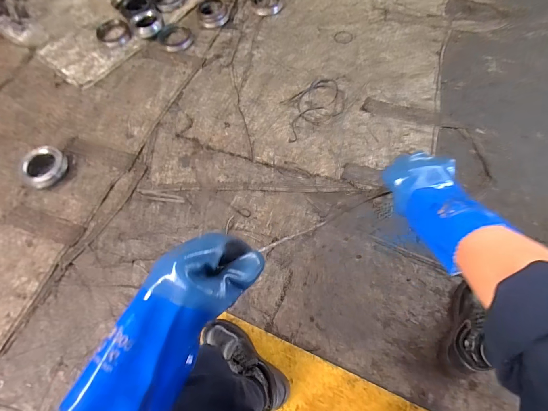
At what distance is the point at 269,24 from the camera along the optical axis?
1.317 m

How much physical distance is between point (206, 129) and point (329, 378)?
3.002 feet

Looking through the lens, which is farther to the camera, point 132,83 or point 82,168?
point 132,83

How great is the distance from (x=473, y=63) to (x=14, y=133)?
1873 mm

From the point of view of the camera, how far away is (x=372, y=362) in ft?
2.450

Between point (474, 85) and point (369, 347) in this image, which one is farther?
point (474, 85)

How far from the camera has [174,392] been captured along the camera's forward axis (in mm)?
271

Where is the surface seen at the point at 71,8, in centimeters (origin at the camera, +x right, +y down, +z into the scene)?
(-103.9, -101.0, 145.3)

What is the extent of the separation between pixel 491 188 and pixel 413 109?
1.273ft

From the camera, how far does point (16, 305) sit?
83.4 centimetres

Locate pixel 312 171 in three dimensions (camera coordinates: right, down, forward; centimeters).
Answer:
(13.6, -12.0, 99.9)

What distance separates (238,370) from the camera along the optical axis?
662 mm

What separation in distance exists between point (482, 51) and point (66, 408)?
1.663 m

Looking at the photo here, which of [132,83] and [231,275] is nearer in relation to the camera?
[231,275]

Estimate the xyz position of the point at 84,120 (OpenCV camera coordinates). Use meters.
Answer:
(-0.747, -0.335, 1.119)

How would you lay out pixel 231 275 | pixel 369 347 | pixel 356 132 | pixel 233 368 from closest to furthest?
pixel 231 275 < pixel 233 368 < pixel 369 347 < pixel 356 132

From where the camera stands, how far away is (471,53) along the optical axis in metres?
1.217

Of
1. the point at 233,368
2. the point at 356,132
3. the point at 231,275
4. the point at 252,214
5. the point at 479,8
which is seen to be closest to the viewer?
the point at 231,275

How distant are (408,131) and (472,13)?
0.775m

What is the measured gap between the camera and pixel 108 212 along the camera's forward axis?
3.146 ft

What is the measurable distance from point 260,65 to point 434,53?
2.462ft

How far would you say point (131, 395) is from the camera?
0.235 metres

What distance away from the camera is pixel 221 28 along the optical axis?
1.318 m
